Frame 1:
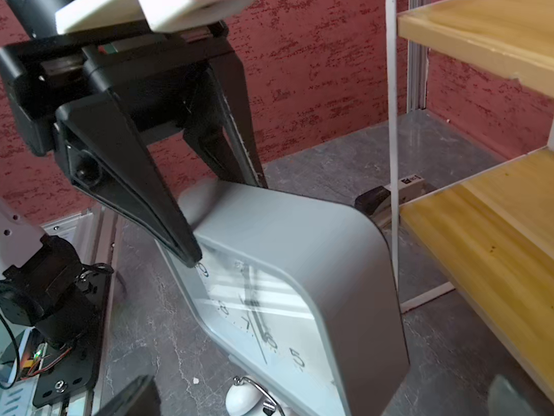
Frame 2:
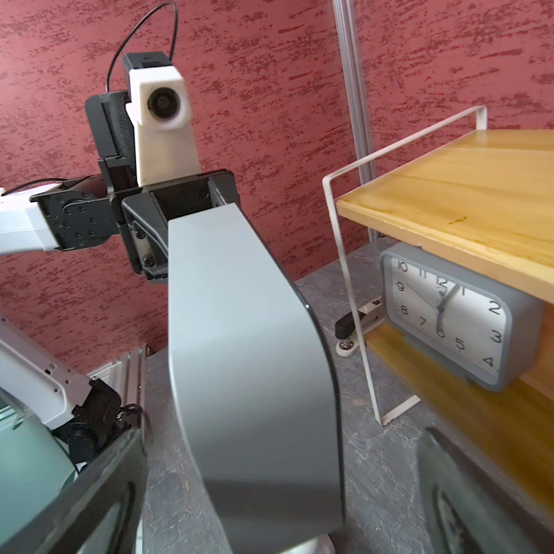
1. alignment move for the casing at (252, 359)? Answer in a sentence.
0.7 cm left and 3.2 cm up should do it.
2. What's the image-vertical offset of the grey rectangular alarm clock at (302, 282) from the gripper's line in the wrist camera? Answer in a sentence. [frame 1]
You need 1.4 cm up.
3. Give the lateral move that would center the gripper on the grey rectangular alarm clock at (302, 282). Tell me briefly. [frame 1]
About 0.7 cm left, I think.
